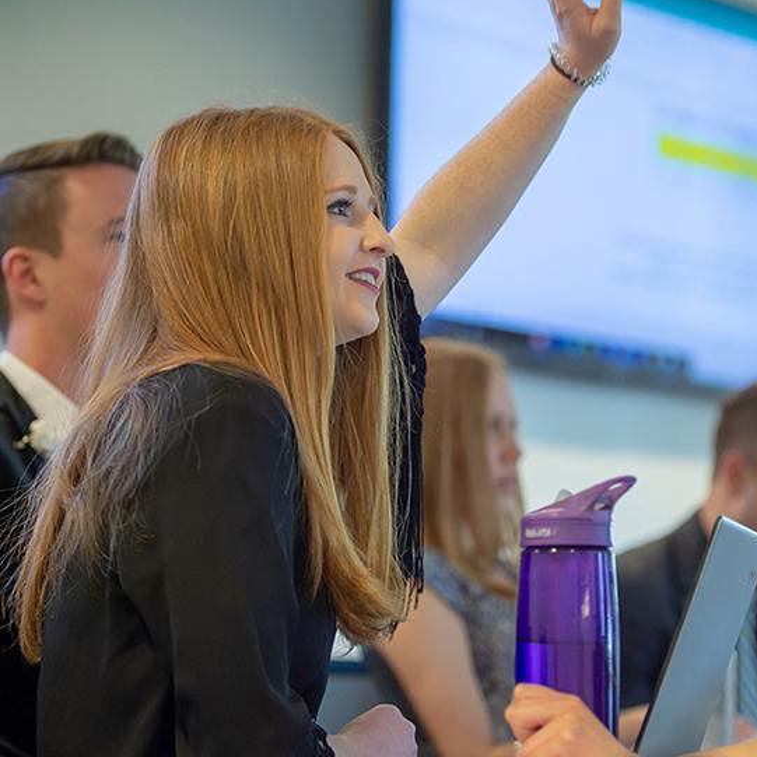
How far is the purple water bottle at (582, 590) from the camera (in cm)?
223.0
